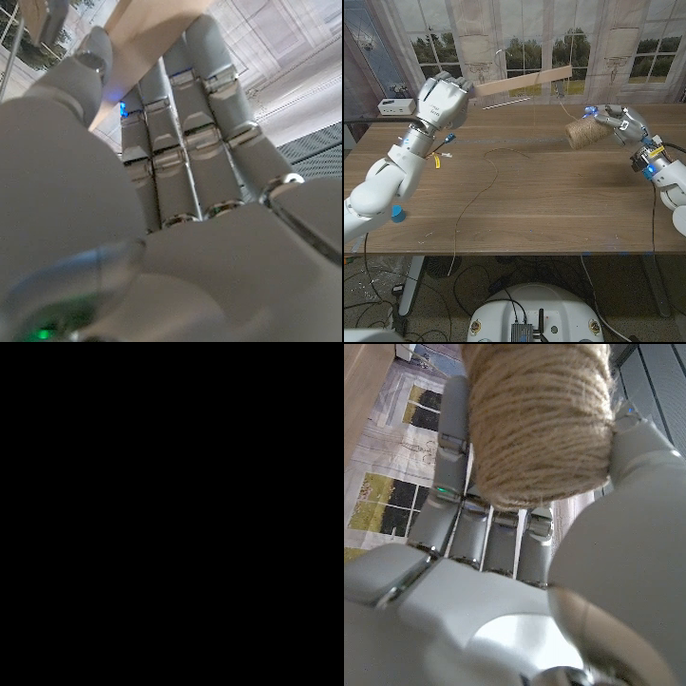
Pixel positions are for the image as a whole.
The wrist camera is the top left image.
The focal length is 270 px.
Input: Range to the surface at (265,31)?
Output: 0.542m
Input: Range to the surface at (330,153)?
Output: 1.512m
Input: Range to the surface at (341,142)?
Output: 1.506m
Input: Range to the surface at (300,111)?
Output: 0.676m
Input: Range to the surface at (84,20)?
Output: 0.525m
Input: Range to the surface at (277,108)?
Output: 0.668m
